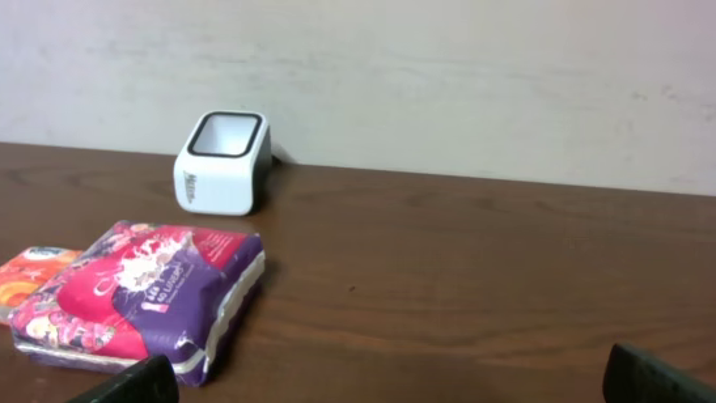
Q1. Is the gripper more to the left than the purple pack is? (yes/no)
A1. no

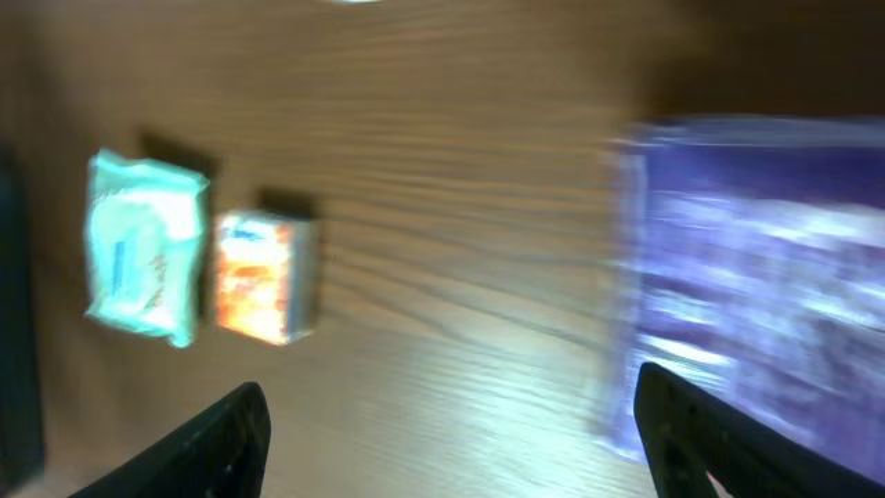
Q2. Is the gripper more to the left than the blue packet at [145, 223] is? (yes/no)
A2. no

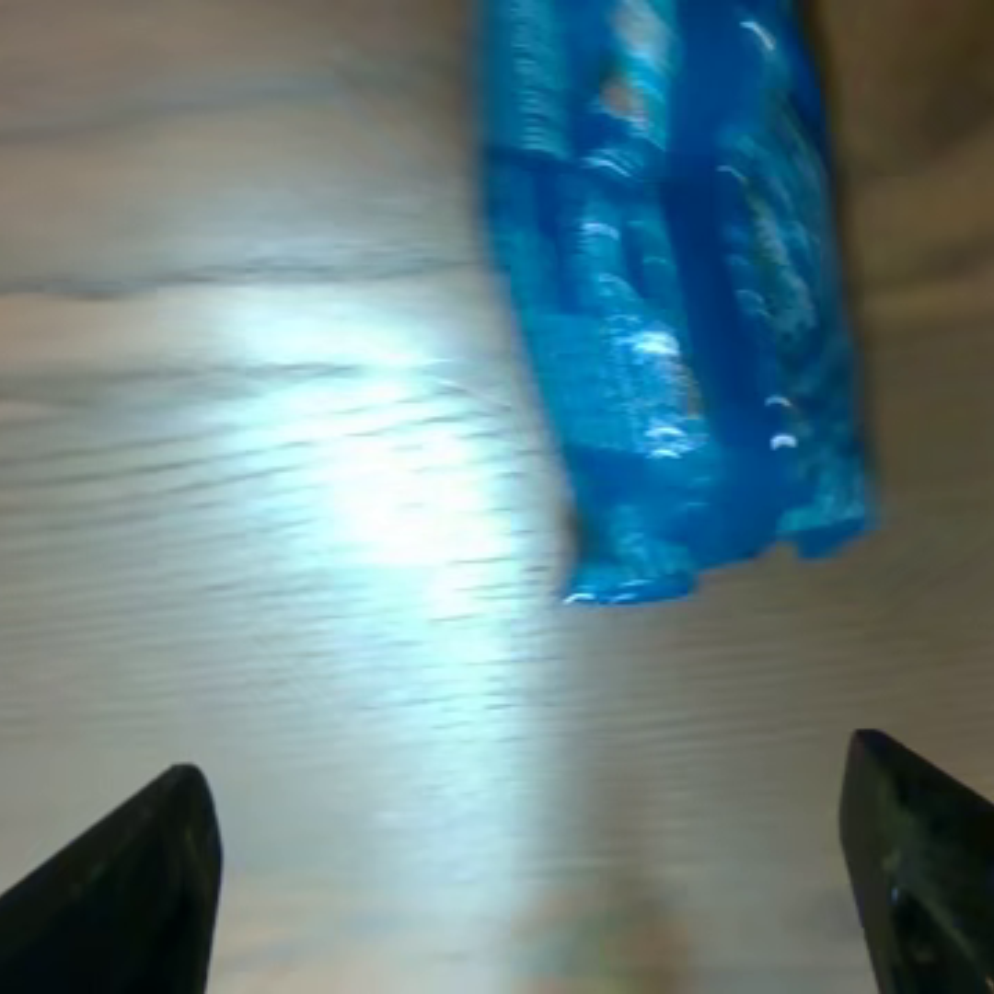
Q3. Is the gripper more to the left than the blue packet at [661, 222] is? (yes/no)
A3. yes

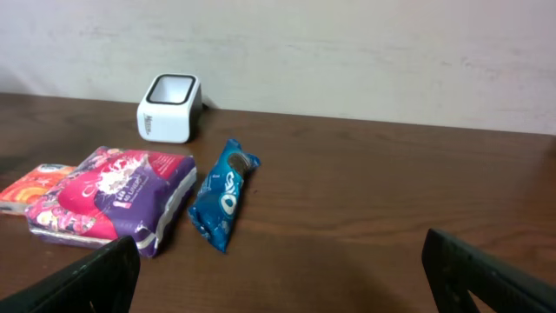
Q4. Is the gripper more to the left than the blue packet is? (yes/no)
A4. no

